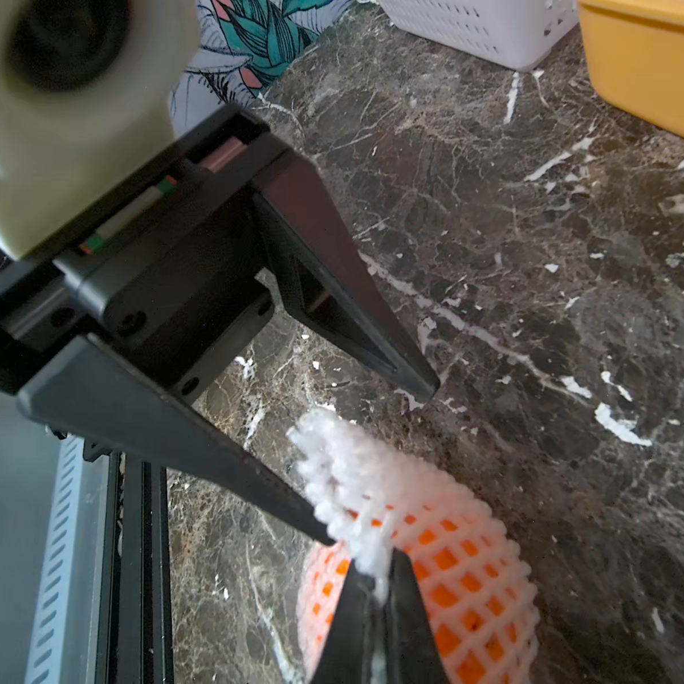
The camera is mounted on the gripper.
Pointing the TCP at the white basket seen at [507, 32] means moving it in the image up.
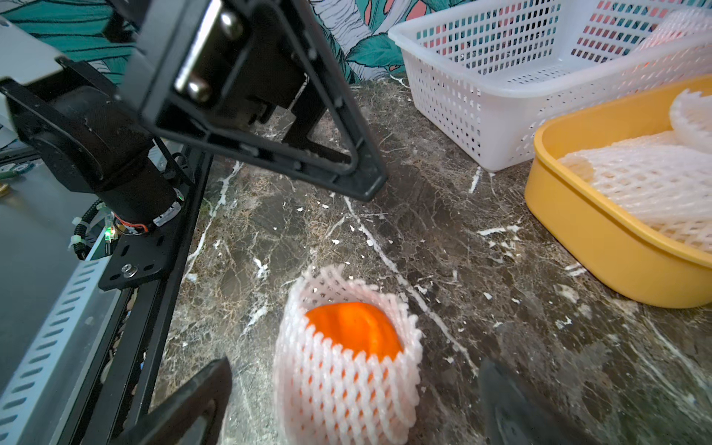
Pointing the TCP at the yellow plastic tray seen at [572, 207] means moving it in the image up.
